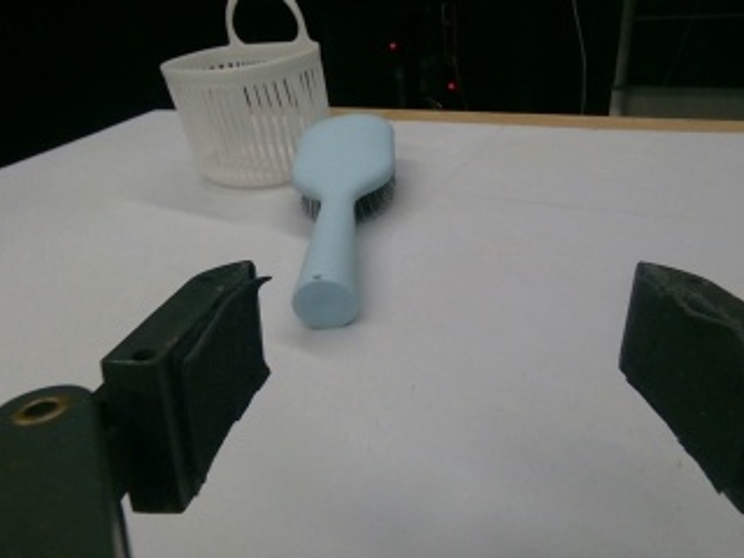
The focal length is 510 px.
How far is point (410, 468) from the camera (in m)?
0.178
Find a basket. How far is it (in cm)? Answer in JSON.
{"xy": [247, 87], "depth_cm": 35.8}
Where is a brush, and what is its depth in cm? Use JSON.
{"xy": [345, 152], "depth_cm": 33.5}
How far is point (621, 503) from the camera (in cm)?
15.9
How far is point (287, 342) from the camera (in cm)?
24.1
